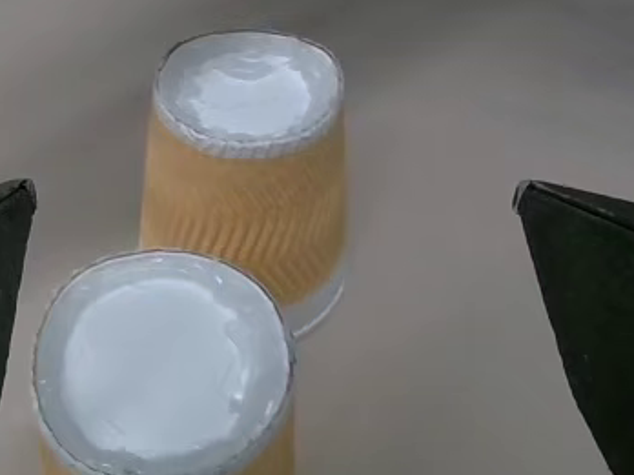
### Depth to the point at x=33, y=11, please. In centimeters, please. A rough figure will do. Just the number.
35

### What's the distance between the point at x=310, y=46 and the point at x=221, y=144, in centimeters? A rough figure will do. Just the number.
5

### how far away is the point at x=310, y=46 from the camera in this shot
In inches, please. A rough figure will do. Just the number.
8

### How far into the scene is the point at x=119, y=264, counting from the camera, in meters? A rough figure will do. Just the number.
0.15

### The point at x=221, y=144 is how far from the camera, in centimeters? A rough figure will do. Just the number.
18

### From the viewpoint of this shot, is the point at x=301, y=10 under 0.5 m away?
yes

